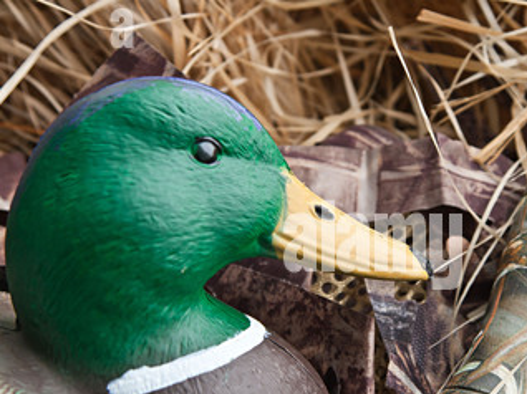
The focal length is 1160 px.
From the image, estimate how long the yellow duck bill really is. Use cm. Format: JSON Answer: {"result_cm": 4.8}
